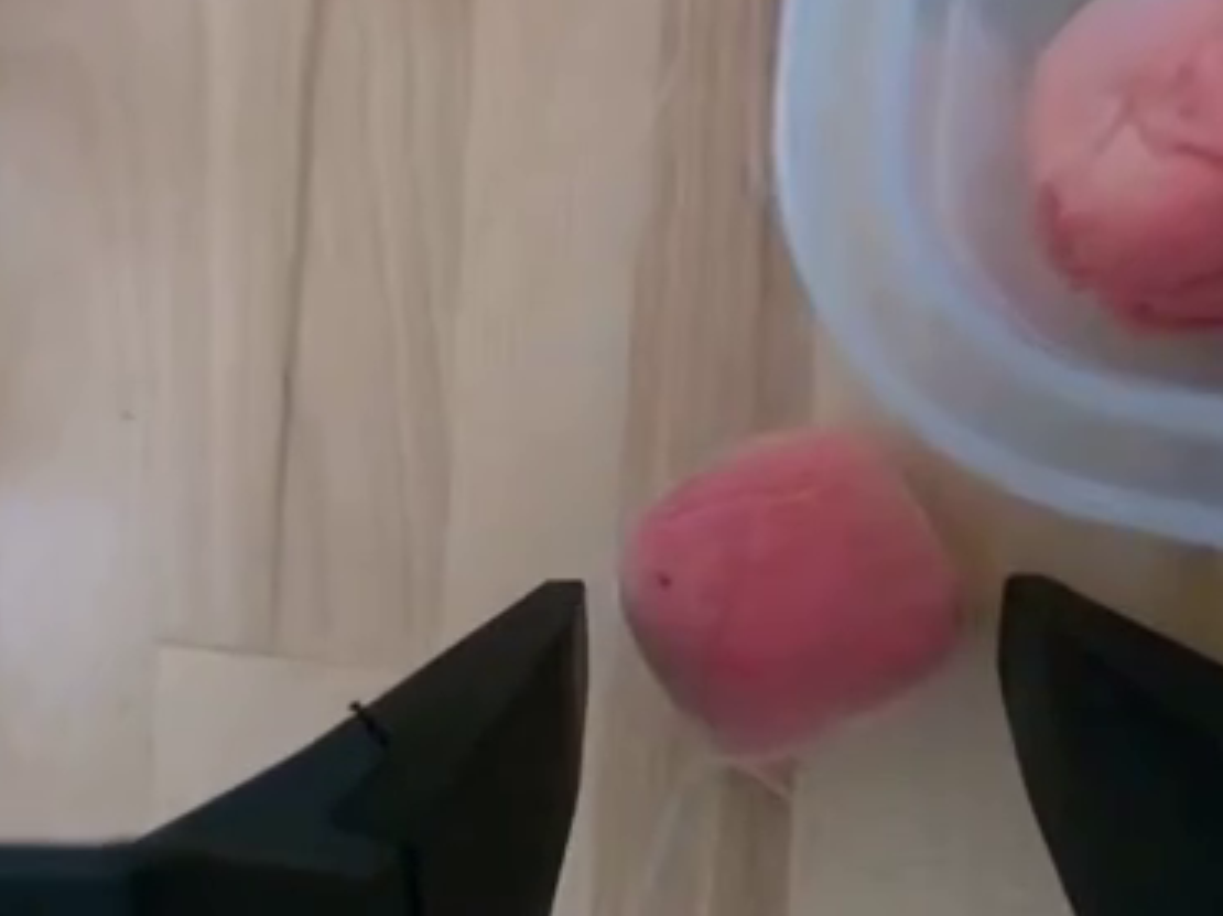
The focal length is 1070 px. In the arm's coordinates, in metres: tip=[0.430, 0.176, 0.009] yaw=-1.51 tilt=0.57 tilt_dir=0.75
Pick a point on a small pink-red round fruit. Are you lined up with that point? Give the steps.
Small pink-red round fruit: pixel (791, 590)
Spot straight below the gripper: (790, 620)
Error right in the image ~ 0.002 m
Error up in the image ~ 0.004 m
Image right, in the arm's axes = (cos(yaw), sin(yaw)) = (cos(-1.51), sin(-1.51)) = (0.061, -0.998)
Image up, in the arm's axes = (-sin(yaw), cos(yaw)) = (0.998, 0.061)
Move = error right * image right + error up * image up = 0.002 * (0.061, -0.998) + 0.004 * (0.998, 0.061) = (0.004, -0.002) m
New position = tip + move = (0.430, 0.176) + (0.004, -0.002) = (0.434, 0.174) m
Distance to move = sqrt(0.004**2 + (-0.002)**2) = 0.004 m
Lined up (within 0.02 m)? 0.004 < 0.02, so yes
